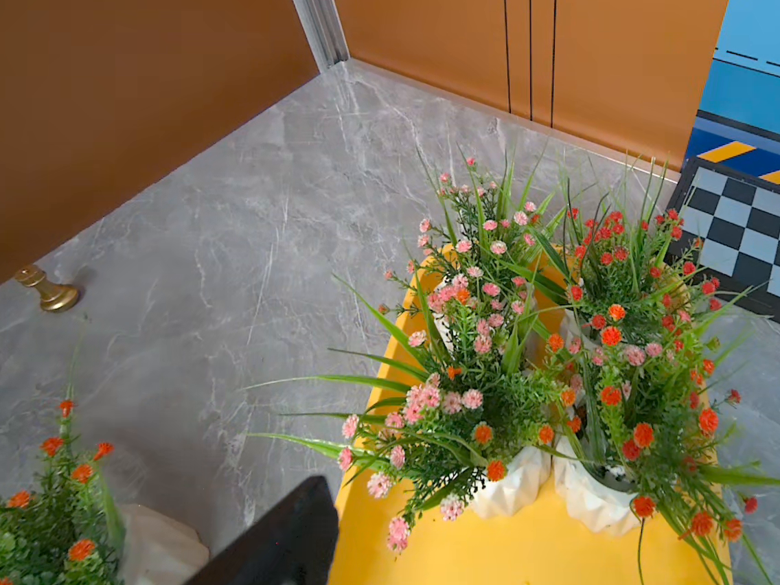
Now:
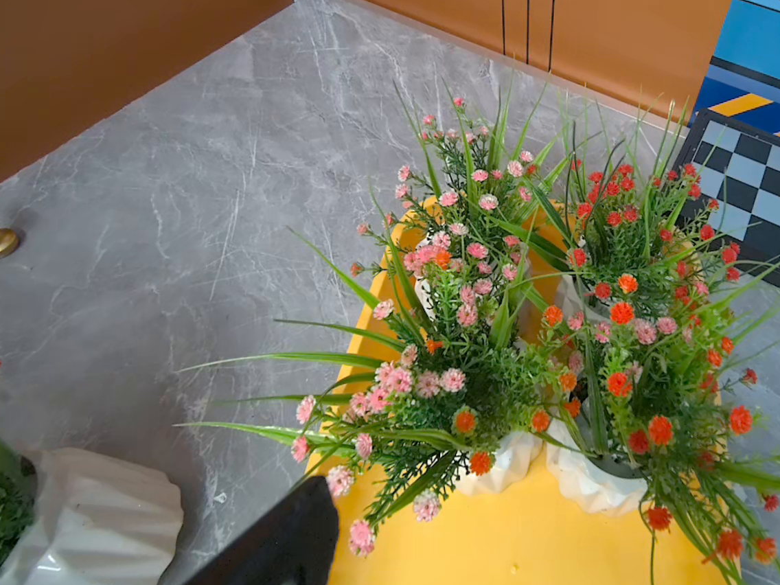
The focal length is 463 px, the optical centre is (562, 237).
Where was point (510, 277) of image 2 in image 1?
[518, 312]
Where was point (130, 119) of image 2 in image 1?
[176, 183]
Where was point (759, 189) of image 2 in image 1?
[745, 228]
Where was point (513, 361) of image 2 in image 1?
[522, 384]
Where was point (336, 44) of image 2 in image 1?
[358, 109]
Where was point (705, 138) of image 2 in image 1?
[694, 183]
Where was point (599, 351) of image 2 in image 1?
[596, 373]
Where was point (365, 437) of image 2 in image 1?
[399, 449]
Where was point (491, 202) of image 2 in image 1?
[500, 247]
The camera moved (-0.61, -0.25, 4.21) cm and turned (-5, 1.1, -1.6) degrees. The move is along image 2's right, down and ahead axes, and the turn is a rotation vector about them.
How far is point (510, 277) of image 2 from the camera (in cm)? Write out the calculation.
In image 1: (518, 312)
Lens distortion: small
Without the rotation = (518, 312) rotated by (5, -1.1, 1.6) degrees = (508, 270)
Parallax in y = 270 − 277 = -7 px, too small to triangulate
Depth by eye ≈ 25.3 cm
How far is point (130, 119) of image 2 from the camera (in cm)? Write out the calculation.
In image 1: (176, 183)
Lens distortion: small, but non-square pixels can throw off triangulation
Depth by eye ≈ 51.0 cm
